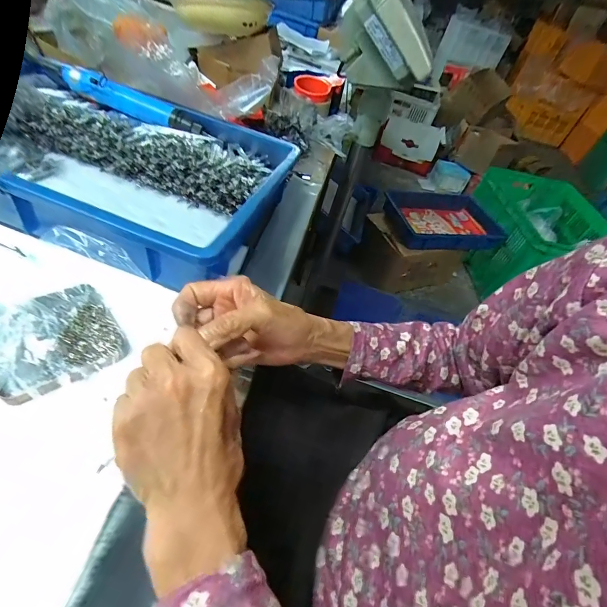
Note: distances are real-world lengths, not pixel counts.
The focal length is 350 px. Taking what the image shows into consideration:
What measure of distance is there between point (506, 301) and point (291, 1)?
1.956m

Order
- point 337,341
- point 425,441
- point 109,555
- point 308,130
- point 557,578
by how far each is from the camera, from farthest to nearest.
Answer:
point 308,130
point 337,341
point 425,441
point 109,555
point 557,578

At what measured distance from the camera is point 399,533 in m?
0.243

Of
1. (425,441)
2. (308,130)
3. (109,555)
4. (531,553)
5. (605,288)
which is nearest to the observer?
(531,553)

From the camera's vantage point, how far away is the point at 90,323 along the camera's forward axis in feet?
1.077

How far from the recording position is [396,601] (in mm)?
222

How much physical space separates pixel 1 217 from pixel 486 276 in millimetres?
1775

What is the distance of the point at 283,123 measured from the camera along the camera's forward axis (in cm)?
73.4

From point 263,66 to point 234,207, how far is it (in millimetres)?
293

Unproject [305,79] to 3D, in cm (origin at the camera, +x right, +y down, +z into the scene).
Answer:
(0.4, -52.8, 83.1)

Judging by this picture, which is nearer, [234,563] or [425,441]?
[234,563]

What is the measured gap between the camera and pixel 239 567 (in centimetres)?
17.3

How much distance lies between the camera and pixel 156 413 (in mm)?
193

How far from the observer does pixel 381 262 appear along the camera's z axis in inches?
57.79

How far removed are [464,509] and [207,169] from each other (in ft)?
1.480

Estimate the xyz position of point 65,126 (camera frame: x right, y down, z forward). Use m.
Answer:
(-0.327, -0.243, 0.485)

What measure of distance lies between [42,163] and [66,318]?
0.291 metres

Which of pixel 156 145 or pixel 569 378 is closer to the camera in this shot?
pixel 569 378

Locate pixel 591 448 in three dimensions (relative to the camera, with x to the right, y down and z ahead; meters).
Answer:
(0.132, 0.067, 0.162)

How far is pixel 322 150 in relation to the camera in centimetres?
74.1

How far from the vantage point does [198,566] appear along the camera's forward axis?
0.551 ft

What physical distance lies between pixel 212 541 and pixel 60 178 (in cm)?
49.8

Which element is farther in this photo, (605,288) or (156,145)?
(156,145)
